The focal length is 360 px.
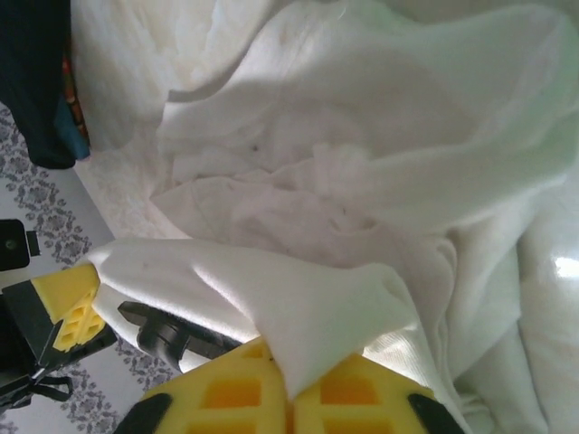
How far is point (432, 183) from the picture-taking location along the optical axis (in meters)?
0.124

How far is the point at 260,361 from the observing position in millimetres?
77

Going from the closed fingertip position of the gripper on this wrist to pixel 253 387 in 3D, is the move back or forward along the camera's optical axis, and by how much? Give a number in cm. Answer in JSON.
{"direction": "back", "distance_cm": 2.3}

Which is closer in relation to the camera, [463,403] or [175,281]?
[175,281]

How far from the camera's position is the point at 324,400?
0.225 ft

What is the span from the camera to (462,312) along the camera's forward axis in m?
0.133

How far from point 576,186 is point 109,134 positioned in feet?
1.347

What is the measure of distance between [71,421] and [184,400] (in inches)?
33.45

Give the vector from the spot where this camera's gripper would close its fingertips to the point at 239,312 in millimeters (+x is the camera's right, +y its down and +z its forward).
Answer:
(-16, -8, 13)

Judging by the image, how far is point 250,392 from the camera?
71 millimetres

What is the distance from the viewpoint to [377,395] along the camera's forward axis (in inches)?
2.54

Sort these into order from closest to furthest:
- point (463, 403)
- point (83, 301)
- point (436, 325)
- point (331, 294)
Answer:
point (331, 294), point (436, 325), point (463, 403), point (83, 301)

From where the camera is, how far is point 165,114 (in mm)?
263

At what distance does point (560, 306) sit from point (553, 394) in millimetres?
47

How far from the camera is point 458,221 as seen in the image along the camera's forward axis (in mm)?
118

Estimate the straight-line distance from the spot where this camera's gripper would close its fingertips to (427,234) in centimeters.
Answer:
6.8

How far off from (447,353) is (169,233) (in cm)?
33.2

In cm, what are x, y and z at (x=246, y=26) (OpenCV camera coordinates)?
(-2.0, -8.8, 16.1)

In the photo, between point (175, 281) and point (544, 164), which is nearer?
point (544, 164)

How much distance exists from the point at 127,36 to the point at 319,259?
208 mm

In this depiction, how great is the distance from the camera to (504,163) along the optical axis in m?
0.108

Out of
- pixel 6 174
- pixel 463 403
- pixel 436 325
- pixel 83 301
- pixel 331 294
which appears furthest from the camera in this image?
pixel 6 174

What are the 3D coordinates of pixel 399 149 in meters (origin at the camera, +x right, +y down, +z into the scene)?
(0.042, -0.027, 0.135)

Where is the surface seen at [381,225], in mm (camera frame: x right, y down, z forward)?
(37, 2, 143)

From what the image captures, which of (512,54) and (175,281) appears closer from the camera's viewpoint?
(512,54)

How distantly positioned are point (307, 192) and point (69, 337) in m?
0.199

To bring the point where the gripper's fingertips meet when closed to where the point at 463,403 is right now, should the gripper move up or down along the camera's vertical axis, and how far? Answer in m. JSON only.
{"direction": "down", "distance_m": 0.053}
